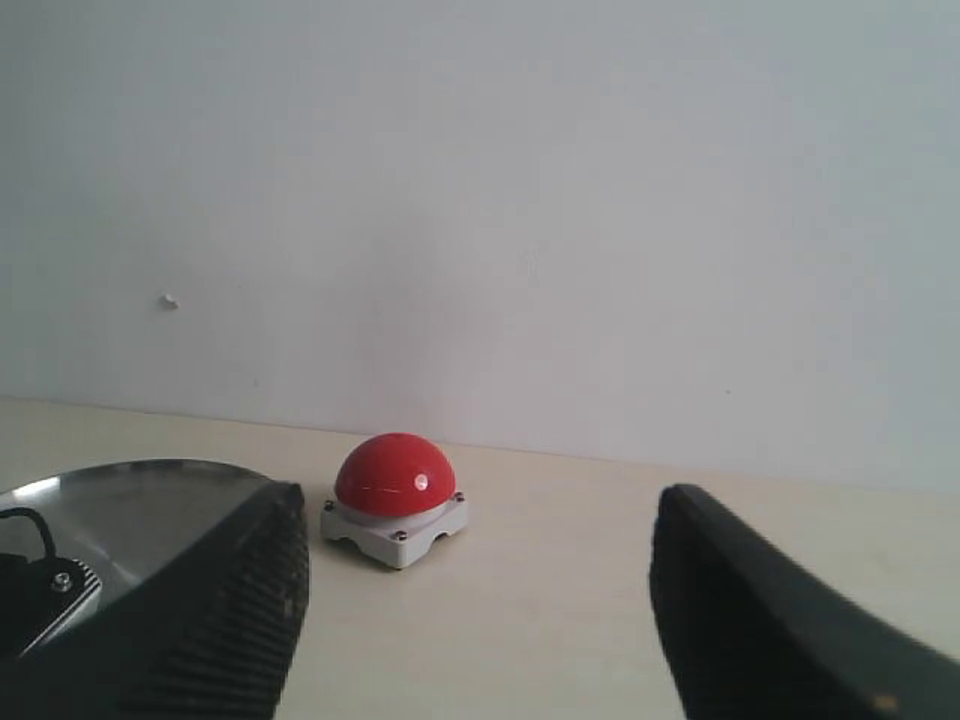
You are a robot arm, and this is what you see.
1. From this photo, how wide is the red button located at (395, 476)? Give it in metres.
0.085 m.
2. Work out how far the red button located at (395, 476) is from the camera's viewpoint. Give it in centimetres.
52.6 cm.
